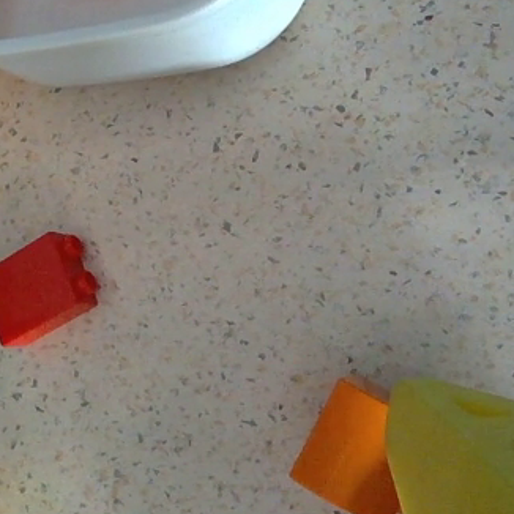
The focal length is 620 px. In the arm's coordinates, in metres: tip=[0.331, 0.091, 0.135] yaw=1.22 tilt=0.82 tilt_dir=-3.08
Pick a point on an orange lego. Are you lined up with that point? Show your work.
Orange lego: at (341, 465)
Spot straight below the gripper: (325, 378)
Error right in the image ~ 0.008 m
Error up in the image ~ -0.022 m
Image right, in the arm's axes = (cos(yaw), sin(yaw)) = (cos(1.22), sin(1.22)) = (0.344, 0.939)
Image up, in the arm's axes = (-sin(yaw), cos(yaw)) = (-0.939, 0.344)
Move = error right * image right + error up * image up = 0.008 * (0.344, 0.939) + (-0.022) * (-0.939, 0.344) = (0.023, 0.000) m
Target = tip + move = (0.331, 0.091) + (0.023, 0.000) = (0.354, 0.091) m
Length of the move = sqrt(0.023**2 + 0.000**2) = 0.023 m
Lined up (within 0.02 m)? 0.023 >= 0.02, so no
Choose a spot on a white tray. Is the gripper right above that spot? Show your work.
White tray: at (196, 0)
Spot straight below the gripper: (325, 378)
Error right in the image ~ -0.016 m
Error up in the image ~ 0.106 m
Image right, in the arm's axes = (cos(yaw), sin(yaw)) = (cos(1.22), sin(1.22)) = (0.344, 0.939)
Image up, in the arm's axes = (-sin(yaw), cos(yaw)) = (-0.939, 0.344)
Move = error right * image right + error up * image up = -0.016 * (0.344, 0.939) + 0.106 * (-0.939, 0.344) = (-0.105, 0.021) m
Target = tip + move = (0.331, 0.091) + (-0.105, 0.021) = (0.226, 0.112) m
Length of the move = sqrt((-0.105)**2 + 0.021**2) = 0.107 m
Lined up (within 0.02 m)? 0.107 >= 0.02, so no
